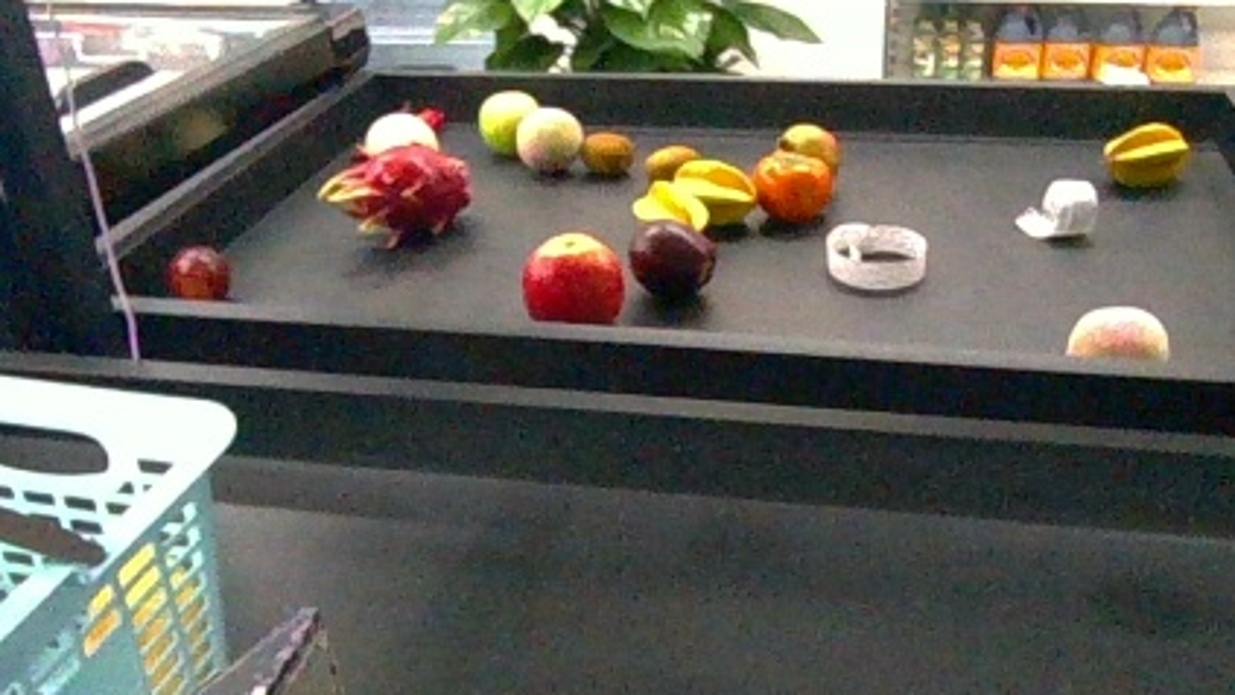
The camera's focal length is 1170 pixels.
how long the red fruit @ (404,191) is? I need it in centimeters.
14.2 centimeters
Which one is deeper in the image, the red fruit @ (404,191) or the red apple @ (570,275)?
the red fruit
Does the red fruit @ (404,191) surpass 3.8 centimeters in width? True or false?
true
